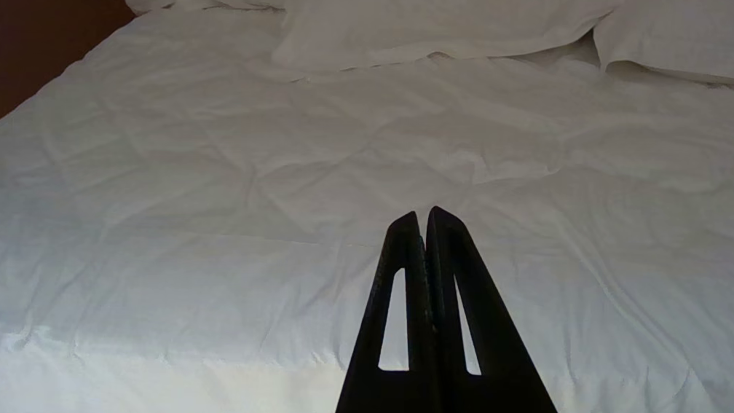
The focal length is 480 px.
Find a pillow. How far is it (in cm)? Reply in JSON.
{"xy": [362, 21], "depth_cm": 90.7}
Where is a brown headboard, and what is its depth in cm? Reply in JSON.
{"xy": [4, 30], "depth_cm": 157.0}
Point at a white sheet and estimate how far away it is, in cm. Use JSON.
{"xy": [152, 221], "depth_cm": 60.7}
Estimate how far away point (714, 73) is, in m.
0.81
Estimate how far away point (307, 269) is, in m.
0.54
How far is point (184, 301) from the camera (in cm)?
52.3
